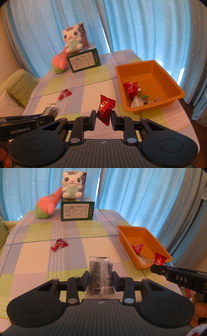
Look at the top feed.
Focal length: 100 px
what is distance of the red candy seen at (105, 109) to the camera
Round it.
The camera sees the red candy seen at (105, 109) at a depth of 5in.
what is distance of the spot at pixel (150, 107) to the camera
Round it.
The camera sees the spot at pixel (150, 107) at a depth of 10in.
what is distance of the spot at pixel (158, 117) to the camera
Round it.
The camera sees the spot at pixel (158, 117) at a depth of 11in.
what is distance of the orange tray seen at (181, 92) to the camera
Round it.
The camera sees the orange tray seen at (181, 92) at a depth of 10in.
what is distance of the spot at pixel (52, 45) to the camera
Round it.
The camera sees the spot at pixel (52, 45) at a depth of 35in.
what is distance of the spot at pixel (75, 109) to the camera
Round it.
The camera sees the spot at pixel (75, 109) at a depth of 15in.
